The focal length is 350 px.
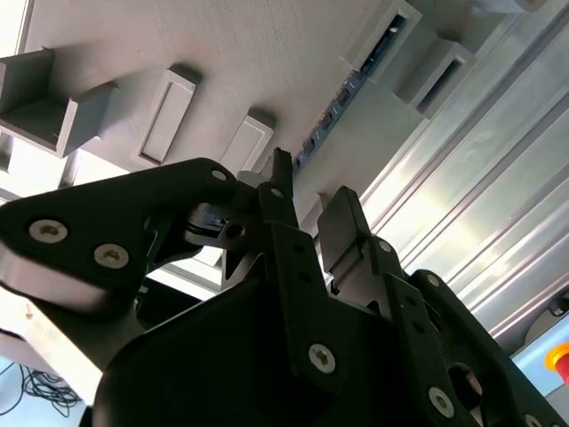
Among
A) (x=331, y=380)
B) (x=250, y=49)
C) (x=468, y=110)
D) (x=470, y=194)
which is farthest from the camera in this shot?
(x=470, y=194)

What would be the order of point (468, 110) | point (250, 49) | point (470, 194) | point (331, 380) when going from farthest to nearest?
point (470, 194)
point (468, 110)
point (250, 49)
point (331, 380)

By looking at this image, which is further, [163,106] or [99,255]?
[163,106]

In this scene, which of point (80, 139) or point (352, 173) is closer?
point (80, 139)

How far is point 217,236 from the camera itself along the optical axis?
0.110 meters

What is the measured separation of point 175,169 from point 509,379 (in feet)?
0.350

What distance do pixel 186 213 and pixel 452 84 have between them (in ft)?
0.480

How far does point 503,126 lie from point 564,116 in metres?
0.036

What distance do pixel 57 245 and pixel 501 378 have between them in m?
0.107

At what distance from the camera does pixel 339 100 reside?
0.189m

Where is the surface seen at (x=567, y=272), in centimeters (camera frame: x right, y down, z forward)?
(22.1, 4.8, 27.1)

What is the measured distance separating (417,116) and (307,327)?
0.560 feet

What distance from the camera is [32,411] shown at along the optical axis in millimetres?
1553

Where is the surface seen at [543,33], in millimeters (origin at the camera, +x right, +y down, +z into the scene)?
(140, -95, 187)

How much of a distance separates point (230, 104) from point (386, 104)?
8.8 cm

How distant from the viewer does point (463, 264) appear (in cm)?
26.8

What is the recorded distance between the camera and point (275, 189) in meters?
0.123

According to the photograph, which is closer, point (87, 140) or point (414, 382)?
point (414, 382)

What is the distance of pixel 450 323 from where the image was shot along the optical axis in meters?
0.107

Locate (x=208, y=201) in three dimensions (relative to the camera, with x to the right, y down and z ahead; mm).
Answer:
(-22, -3, 103)

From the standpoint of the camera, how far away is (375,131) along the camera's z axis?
20.8 centimetres

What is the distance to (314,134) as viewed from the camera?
20.5cm

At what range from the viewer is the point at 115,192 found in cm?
8.6
